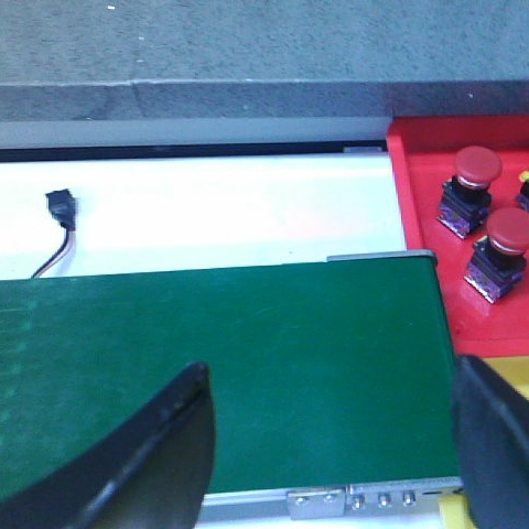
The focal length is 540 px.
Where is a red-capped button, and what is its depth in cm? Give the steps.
Pixel: (513, 228)
Edges: (513, 207), (513, 254)
Apparent span = 254 - 207 = 47 px
Actual span ≈ 3.5 cm
Depth = focal length · actual span / apparent span = 540 · 3.5 / 47 = 40.2 cm
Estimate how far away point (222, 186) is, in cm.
51.0
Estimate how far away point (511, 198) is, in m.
0.50
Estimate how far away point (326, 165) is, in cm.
52.8
